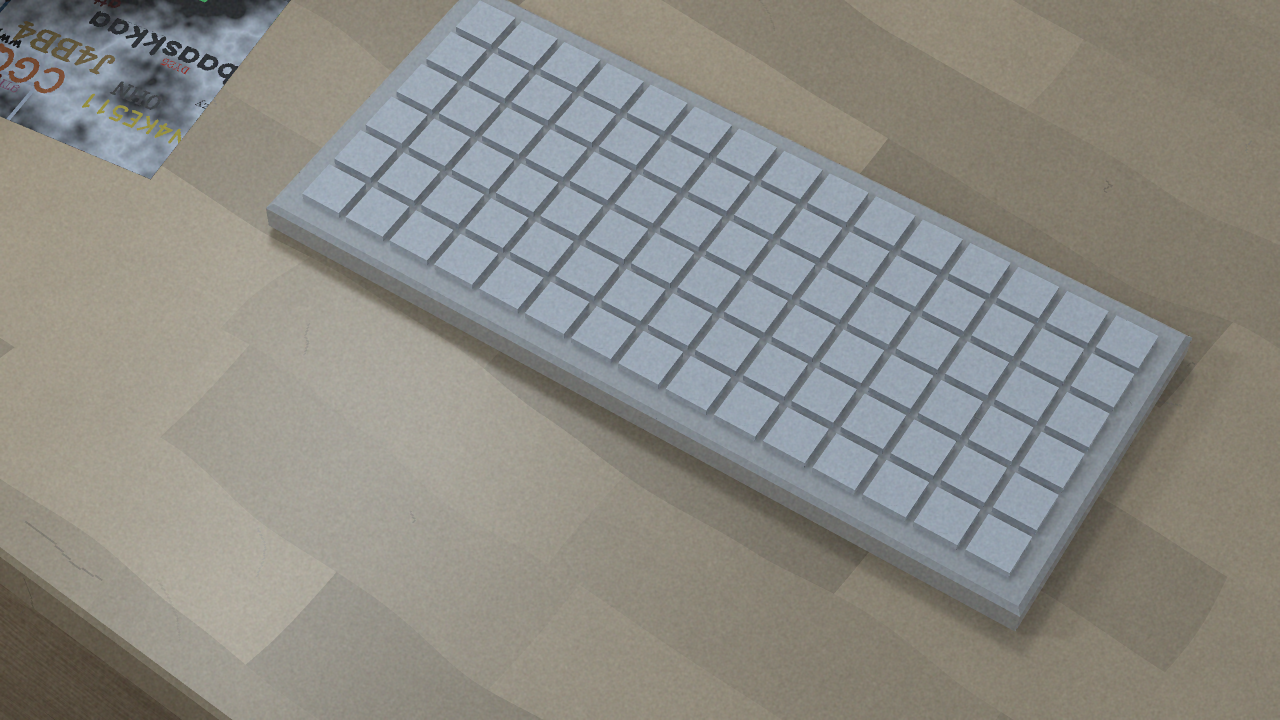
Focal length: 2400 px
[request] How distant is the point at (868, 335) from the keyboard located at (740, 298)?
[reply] The point at (868, 335) lies at a distance from the keyboard located at (740, 298) of about 4.6 centimetres.
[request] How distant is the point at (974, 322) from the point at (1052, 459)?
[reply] The point at (974, 322) lies at a distance from the point at (1052, 459) of about 6.1 centimetres.
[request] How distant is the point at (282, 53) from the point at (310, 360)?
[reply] The point at (282, 53) lies at a distance from the point at (310, 360) of about 14.2 centimetres.
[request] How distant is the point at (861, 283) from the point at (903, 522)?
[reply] The point at (861, 283) lies at a distance from the point at (903, 522) of about 9.6 centimetres.
